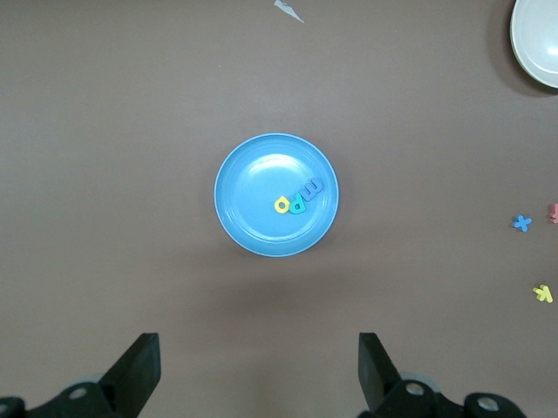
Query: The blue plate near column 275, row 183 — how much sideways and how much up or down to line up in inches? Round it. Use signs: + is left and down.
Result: 0, -3
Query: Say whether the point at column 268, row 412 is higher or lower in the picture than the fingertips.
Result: lower
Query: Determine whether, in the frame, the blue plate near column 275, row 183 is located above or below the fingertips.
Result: above
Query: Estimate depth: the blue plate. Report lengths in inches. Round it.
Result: 22
